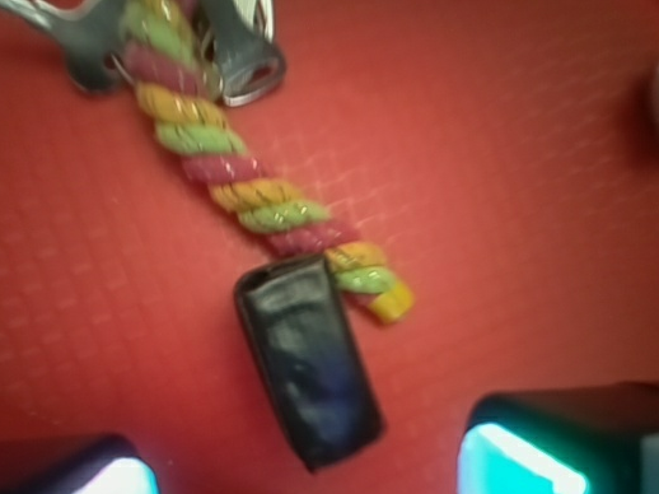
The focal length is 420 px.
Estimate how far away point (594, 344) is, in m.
0.15
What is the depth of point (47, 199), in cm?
12.2
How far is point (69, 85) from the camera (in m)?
0.12
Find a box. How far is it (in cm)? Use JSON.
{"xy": [305, 362], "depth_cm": 10.0}
